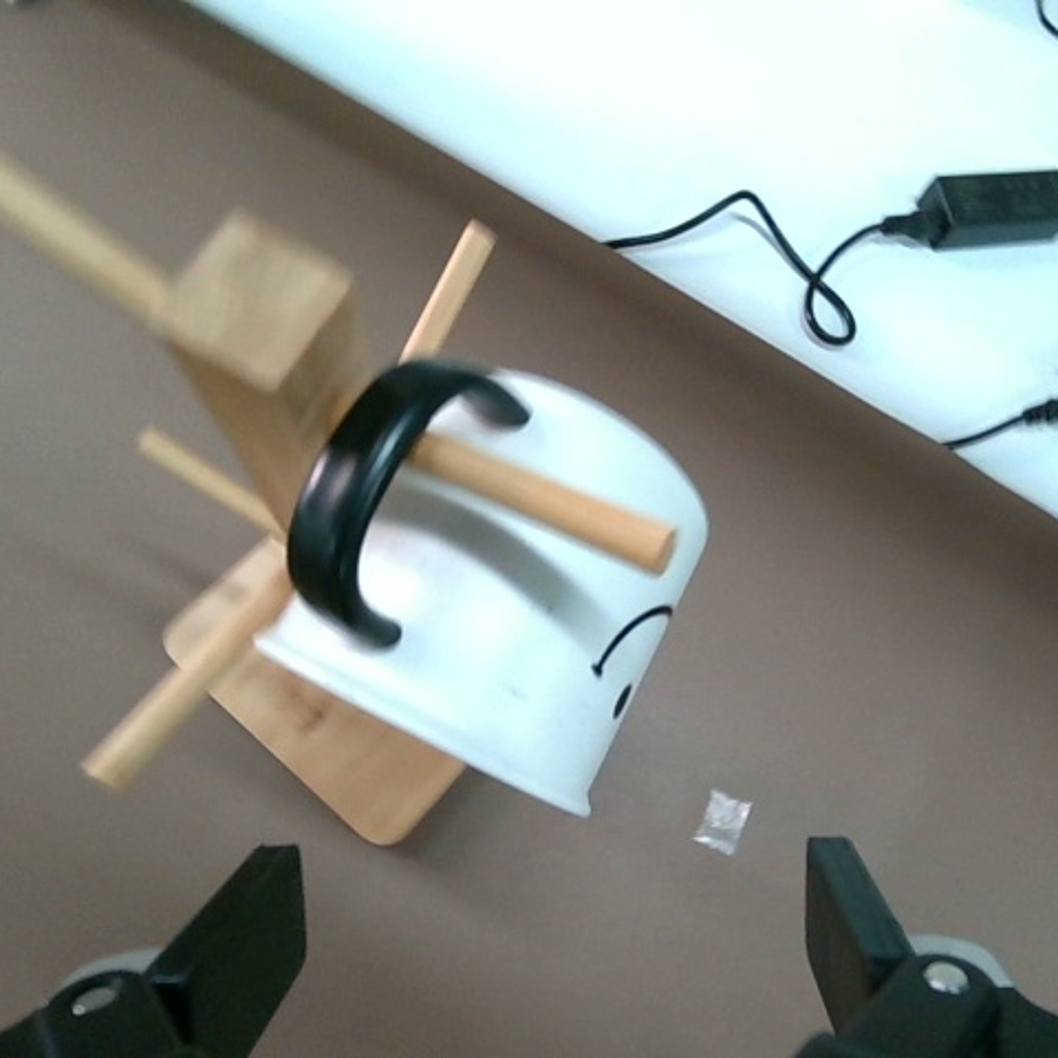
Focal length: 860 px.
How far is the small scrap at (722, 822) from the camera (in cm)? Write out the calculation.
Actual span ≈ 2.9 cm
Endpoints: (712, 850), (732, 799)
Span in pixels = √((732 - 712)² + (850 - 799)²) = 55 px
Distance from the camera = focal length × actual span / span in pixels = 860 × 2.9 / 55 = 45.3 cm
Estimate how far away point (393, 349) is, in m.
0.511
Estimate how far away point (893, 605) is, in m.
0.520
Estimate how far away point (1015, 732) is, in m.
0.511
